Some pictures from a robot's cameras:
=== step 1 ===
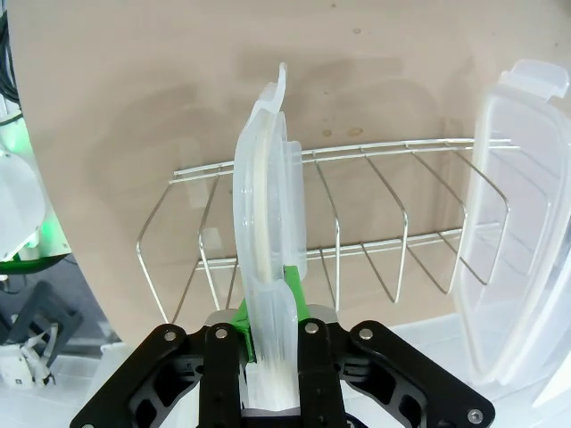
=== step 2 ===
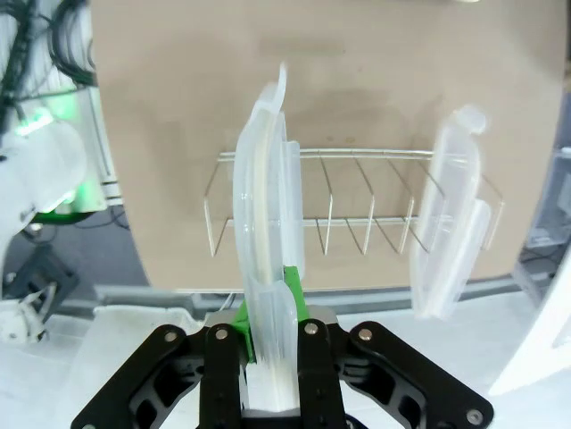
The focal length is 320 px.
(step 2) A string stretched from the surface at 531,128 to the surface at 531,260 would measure 1768 mm.
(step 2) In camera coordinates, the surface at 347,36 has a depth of 295 mm.
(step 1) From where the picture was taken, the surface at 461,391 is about 74 mm away.
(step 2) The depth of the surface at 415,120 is 338 mm.
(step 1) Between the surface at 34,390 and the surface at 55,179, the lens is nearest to the surface at 55,179.
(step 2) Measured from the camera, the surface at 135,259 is 1574 mm away.
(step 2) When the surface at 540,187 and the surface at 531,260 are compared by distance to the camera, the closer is the surface at 540,187.
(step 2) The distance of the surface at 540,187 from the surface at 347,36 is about 354 mm.
